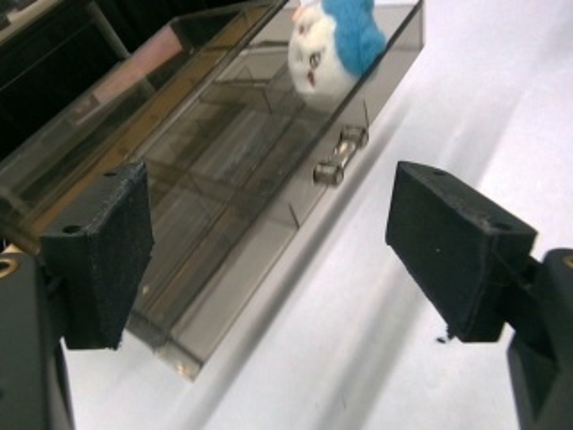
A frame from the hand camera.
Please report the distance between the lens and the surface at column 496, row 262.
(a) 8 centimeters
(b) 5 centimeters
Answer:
(a)
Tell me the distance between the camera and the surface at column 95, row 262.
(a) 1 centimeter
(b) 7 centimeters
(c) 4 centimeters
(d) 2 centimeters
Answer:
(b)
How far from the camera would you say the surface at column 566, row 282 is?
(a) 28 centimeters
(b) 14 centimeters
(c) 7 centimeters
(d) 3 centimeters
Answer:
(c)
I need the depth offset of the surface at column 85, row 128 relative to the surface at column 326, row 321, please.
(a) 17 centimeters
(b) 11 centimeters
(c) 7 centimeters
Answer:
(c)
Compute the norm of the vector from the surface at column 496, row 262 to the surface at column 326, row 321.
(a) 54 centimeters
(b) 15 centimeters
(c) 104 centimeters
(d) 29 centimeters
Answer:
(b)
